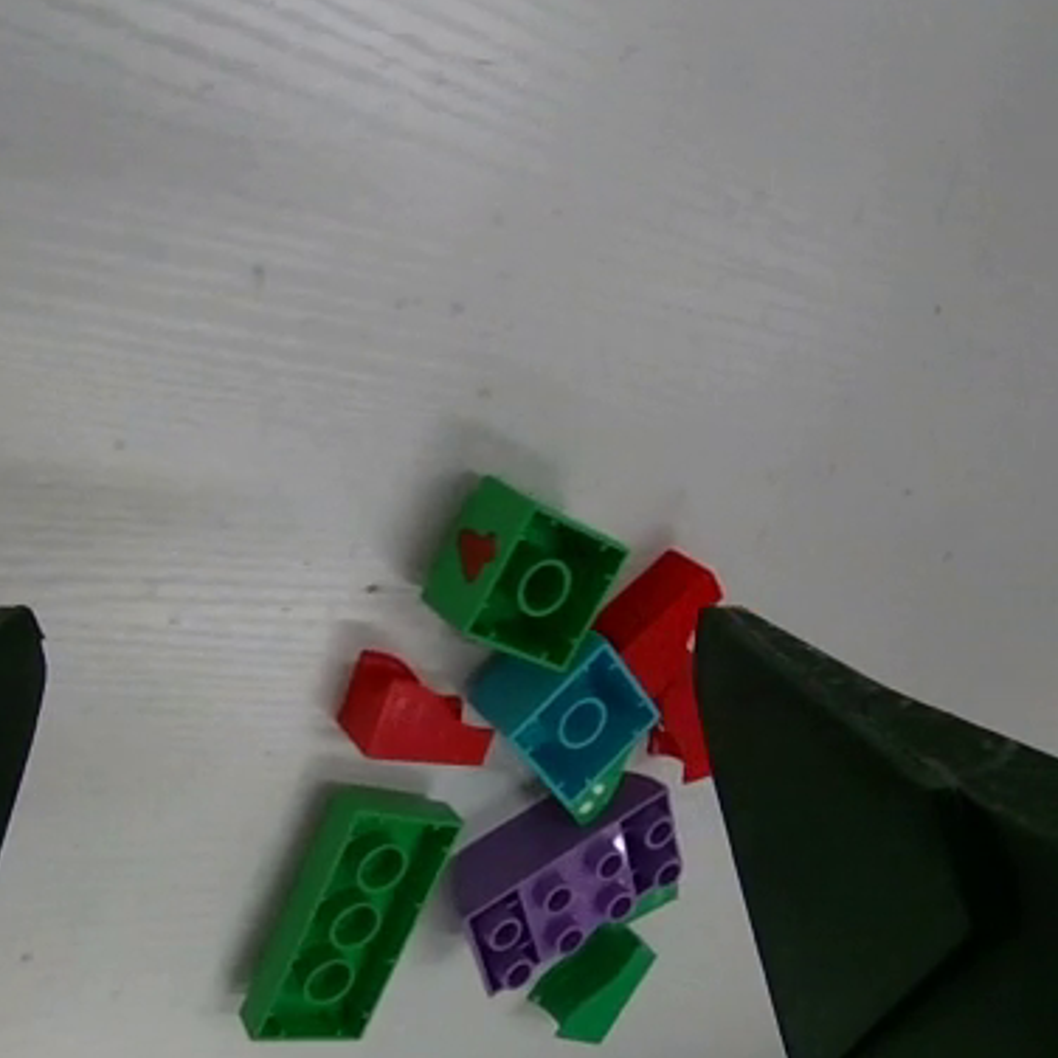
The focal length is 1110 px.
Q: How long is it, the small red lego at (403, 721)?
A: 3.3 cm or so.
Q: What is the length of the purple brick at (541, 882) at its widest or tallest, whichever is longer?
A: 6.0 cm or so.
Q: From this photo, how wide is the green square brick at (521, 578)?
A: 3.7 cm or so.
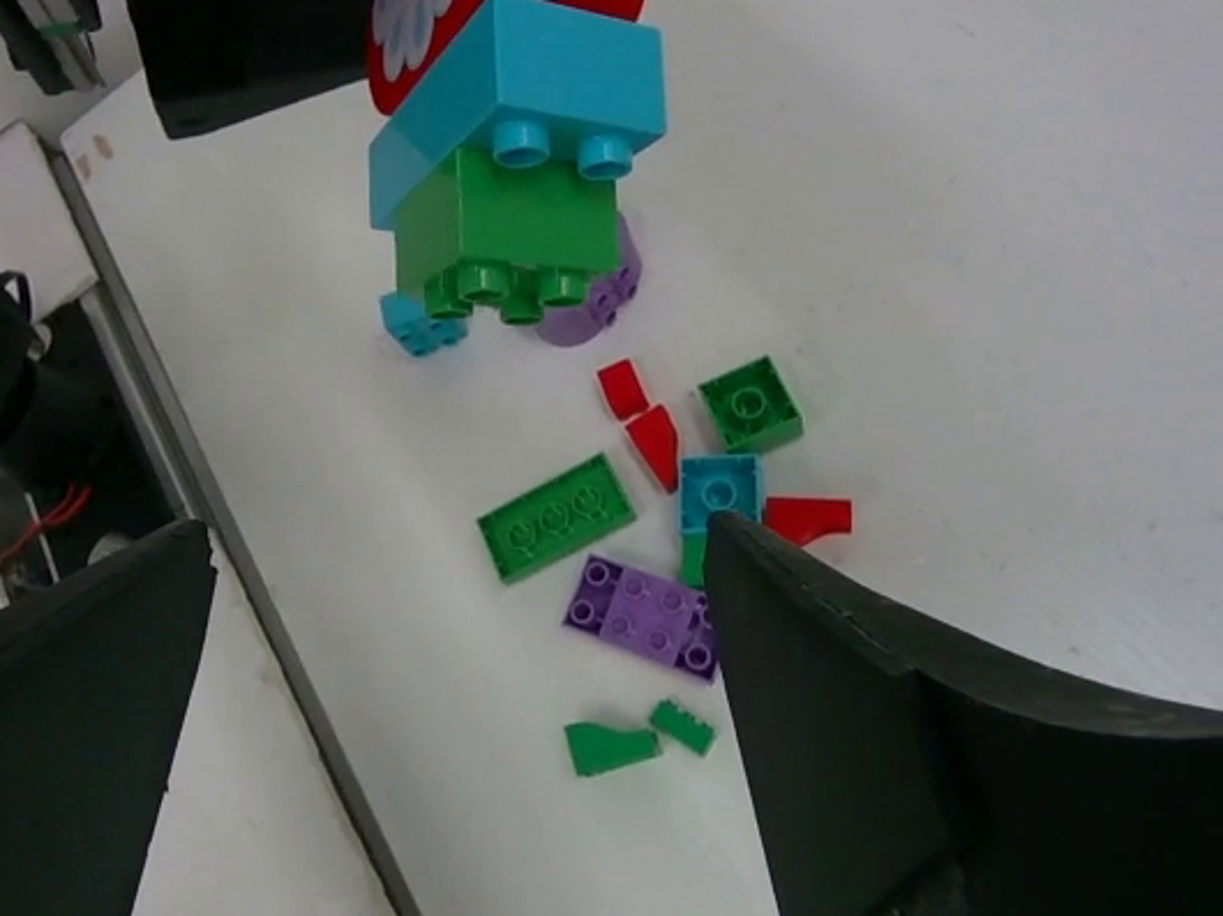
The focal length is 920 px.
Q: How long is it, the green brick at (573, 508)?
A: 6.2 cm or so.
